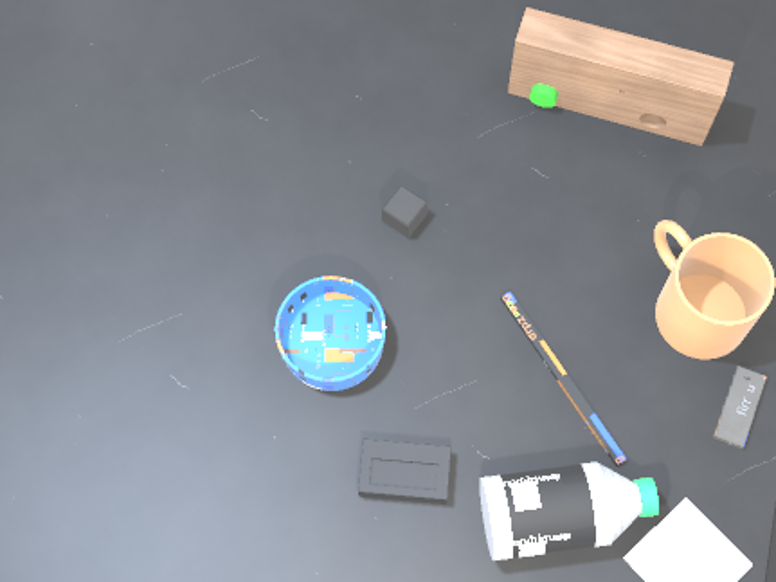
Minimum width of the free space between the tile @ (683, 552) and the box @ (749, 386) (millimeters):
57 millimetres
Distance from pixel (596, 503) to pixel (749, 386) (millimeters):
187 millimetres
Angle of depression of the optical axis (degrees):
70 degrees
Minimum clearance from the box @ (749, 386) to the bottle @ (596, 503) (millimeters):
76 millimetres
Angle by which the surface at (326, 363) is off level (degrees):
0 degrees
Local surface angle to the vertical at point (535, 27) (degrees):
90 degrees
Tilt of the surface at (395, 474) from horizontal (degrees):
0 degrees
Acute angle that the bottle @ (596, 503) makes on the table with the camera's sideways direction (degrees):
8 degrees
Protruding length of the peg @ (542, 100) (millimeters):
9 millimetres
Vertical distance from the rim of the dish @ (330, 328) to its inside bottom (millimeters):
29 millimetres
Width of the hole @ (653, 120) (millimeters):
24 millimetres
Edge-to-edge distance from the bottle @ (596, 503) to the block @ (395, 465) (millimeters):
25 millimetres
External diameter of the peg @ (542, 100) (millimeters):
25 millimetres
